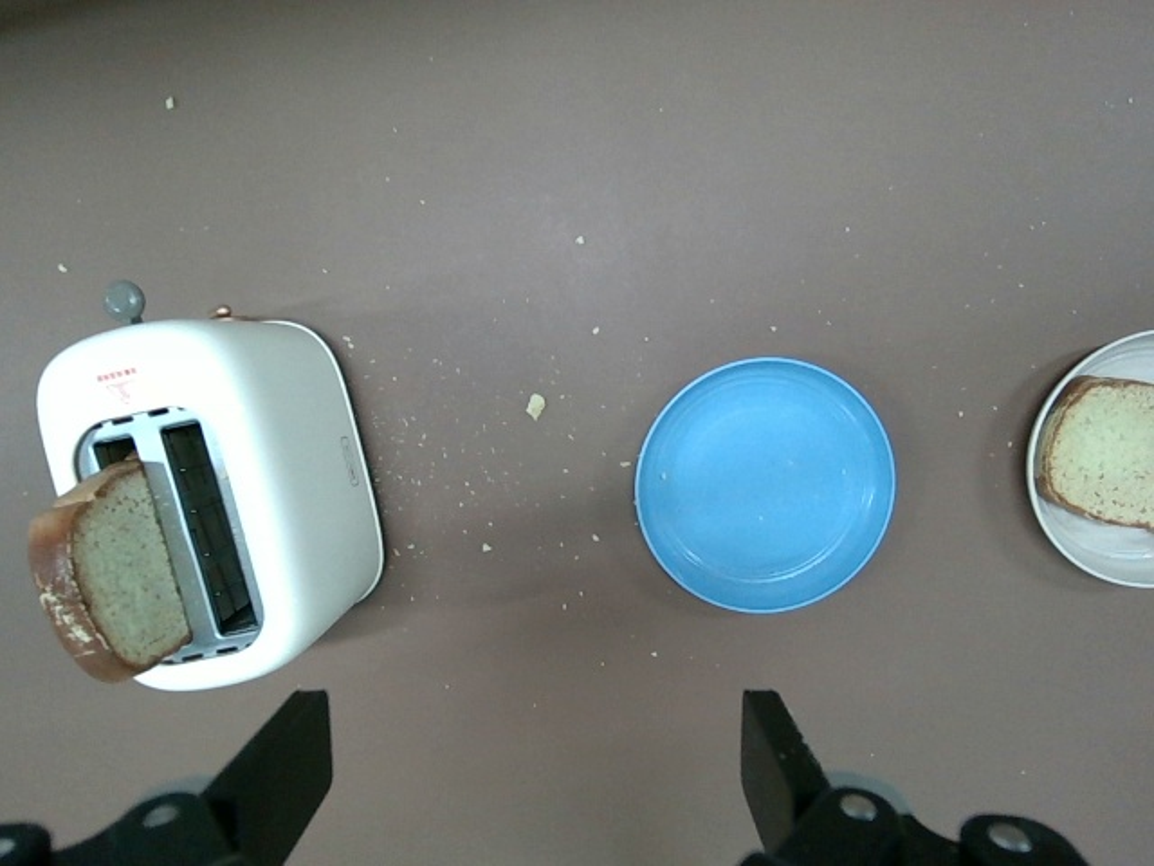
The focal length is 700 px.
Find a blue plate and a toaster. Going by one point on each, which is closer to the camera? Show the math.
Blue plate: pixel (767, 482), depth ≈ 55.0 cm
Toaster: pixel (229, 406), depth ≈ 39.8 cm
Compare the depths: 39.8 < 55.0
Closer: toaster
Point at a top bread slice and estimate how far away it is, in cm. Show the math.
Location: (98, 551)
Opposite edges: (78, 486), (133, 675)
Apparent size = √((133 - 78)² + (675 - 486)²) = 197 px
Real size ≈ 10.2 cm
Distance from the camera = focal length · real size / apparent size = 700 · 10.2 / 197 = 36.2 cm
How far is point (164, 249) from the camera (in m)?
0.544
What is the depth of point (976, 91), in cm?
51.4
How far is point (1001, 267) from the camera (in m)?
0.530
